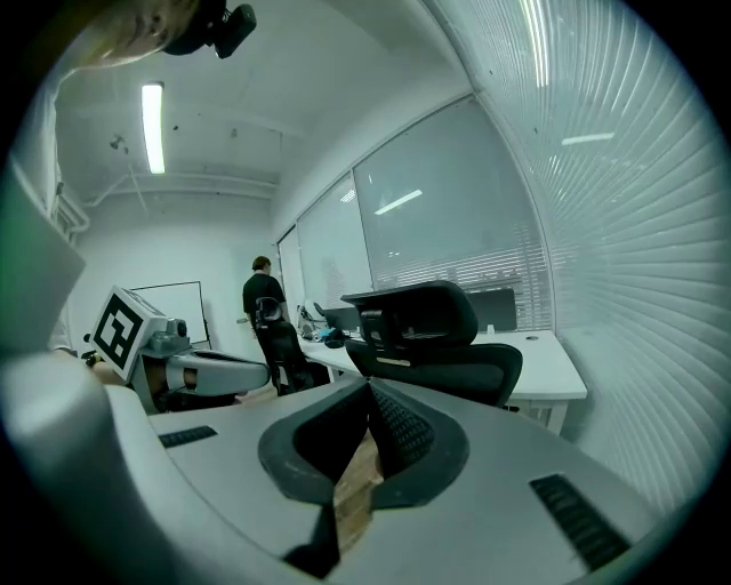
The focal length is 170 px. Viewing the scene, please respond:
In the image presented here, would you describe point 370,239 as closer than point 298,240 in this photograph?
Yes

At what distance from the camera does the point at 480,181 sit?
83.4 cm

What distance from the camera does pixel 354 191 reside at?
1546 millimetres

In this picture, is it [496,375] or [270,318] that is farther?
[270,318]

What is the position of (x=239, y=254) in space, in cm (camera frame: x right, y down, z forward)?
(-237.6, -70.6, 272.7)

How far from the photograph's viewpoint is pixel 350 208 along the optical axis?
1615mm

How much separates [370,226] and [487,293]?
105.7 centimetres

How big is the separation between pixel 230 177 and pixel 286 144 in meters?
1.19

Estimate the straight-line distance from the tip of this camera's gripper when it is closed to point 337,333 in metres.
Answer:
1.31

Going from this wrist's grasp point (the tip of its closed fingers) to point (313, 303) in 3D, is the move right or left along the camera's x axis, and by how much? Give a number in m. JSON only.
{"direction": "left", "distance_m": 0.563}

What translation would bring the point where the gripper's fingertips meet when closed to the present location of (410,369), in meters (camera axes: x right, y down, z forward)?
(0.108, 0.129, 0.272)

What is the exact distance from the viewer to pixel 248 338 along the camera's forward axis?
2636 millimetres

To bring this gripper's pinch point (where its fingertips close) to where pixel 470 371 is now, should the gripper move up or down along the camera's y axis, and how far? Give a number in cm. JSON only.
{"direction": "down", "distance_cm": 11.5}

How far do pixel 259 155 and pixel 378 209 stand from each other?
8.777 ft

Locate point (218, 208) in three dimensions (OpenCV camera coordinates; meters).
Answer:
(-2.850, -1.606, 2.498)

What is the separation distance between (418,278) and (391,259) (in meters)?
0.28

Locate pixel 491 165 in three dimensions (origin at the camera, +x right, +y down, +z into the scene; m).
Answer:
(0.749, -0.768, 0.764)

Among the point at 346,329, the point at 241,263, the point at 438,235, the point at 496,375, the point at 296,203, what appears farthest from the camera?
the point at 241,263

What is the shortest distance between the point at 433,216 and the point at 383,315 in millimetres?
1027

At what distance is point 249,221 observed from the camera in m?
2.90

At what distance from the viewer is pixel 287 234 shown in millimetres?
2730

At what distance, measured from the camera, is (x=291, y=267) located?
2.70 meters

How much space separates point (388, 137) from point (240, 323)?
11.031ft

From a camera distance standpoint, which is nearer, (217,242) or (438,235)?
(438,235)

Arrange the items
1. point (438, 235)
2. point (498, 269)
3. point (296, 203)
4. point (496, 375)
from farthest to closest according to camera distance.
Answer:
point (296, 203) > point (438, 235) > point (498, 269) > point (496, 375)

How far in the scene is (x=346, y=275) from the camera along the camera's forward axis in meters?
1.74

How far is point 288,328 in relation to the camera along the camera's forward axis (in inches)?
45.18
